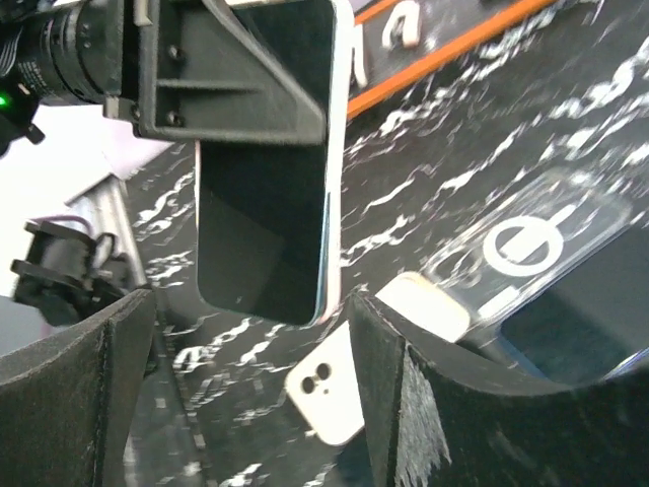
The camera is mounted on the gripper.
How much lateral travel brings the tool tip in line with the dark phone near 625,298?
10.3 inches right
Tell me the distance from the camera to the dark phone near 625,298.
12.2 inches
